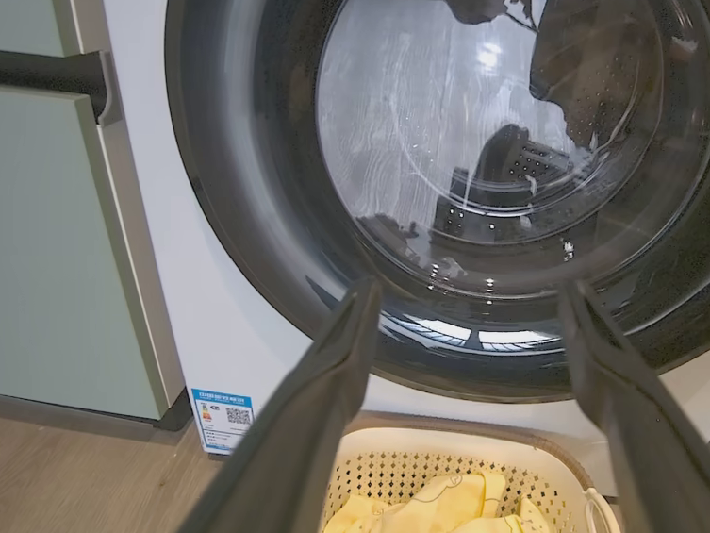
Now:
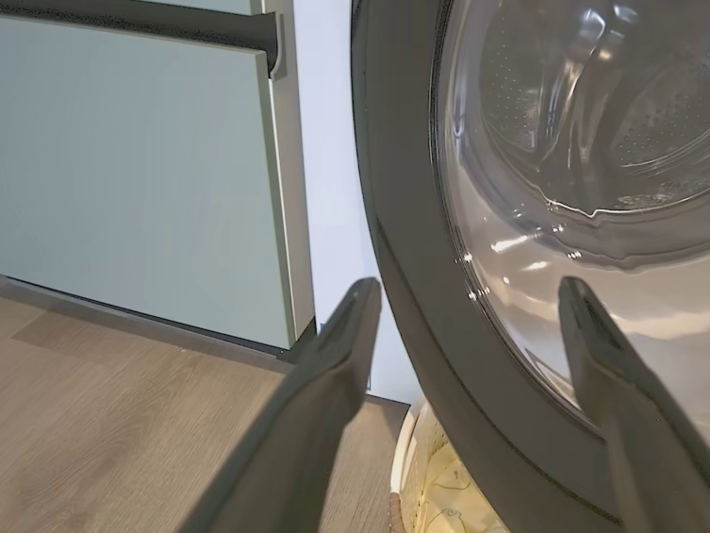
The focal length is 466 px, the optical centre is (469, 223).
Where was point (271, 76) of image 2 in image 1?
[99, 122]
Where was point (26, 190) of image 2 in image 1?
out of view
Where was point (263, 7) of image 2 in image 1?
[81, 47]
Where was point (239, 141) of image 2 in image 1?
[68, 195]
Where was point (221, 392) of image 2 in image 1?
[85, 475]
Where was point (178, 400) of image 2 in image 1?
[34, 489]
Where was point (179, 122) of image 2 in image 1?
out of view
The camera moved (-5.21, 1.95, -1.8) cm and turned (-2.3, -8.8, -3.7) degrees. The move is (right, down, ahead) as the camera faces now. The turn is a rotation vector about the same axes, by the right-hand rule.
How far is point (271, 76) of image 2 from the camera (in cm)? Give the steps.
Same point in image 1: (99, 122)
Lens distortion: too large to triangulate
Depth by eye ≈ 42.1 cm
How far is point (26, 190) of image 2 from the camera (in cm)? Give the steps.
Same point in image 1: out of view, so can't triangulate
Depth by eye ≈ 54.8 cm
